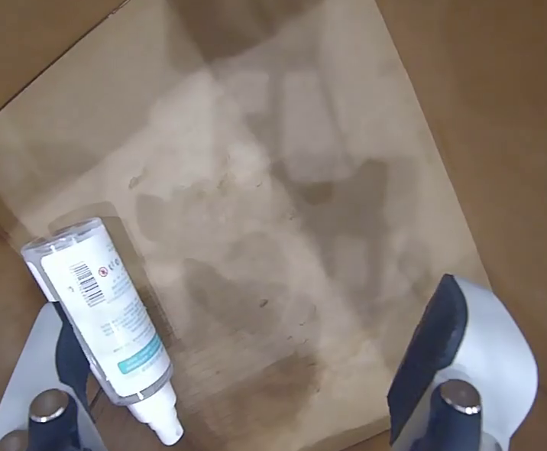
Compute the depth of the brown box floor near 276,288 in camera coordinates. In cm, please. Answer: 22.1cm
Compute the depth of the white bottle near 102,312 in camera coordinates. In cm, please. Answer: 17.7cm
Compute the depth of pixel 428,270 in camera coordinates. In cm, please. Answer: 21.9cm
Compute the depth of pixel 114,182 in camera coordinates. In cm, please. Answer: 20.1cm
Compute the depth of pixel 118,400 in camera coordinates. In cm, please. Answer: 18.9cm
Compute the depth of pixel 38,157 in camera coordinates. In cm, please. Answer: 19.6cm
